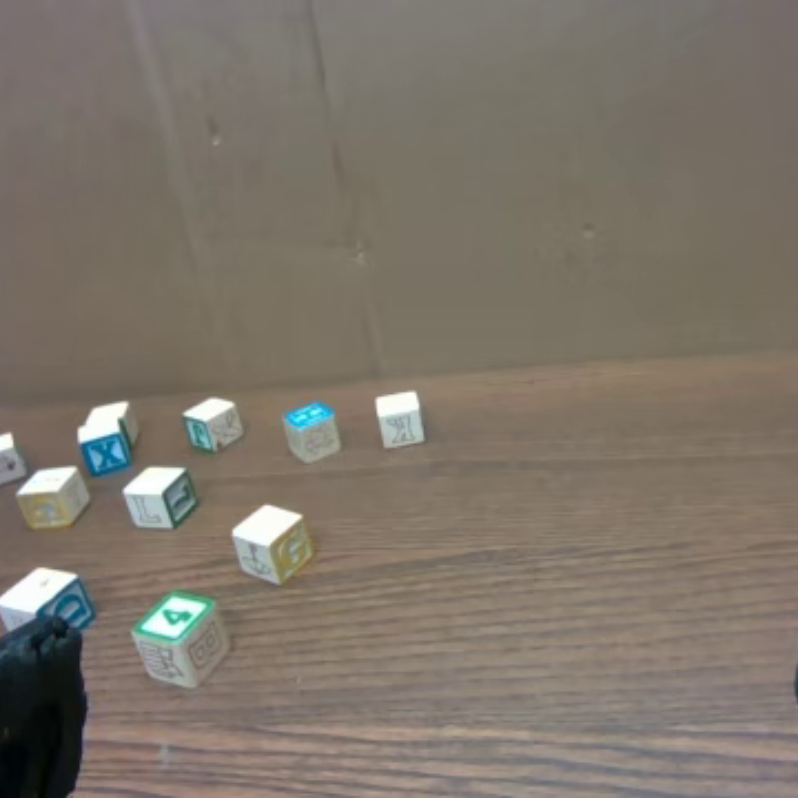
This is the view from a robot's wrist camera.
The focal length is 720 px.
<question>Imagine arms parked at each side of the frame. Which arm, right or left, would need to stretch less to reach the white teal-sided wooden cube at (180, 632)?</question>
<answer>left</answer>
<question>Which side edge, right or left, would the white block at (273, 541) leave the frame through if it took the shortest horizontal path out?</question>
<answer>left</answer>
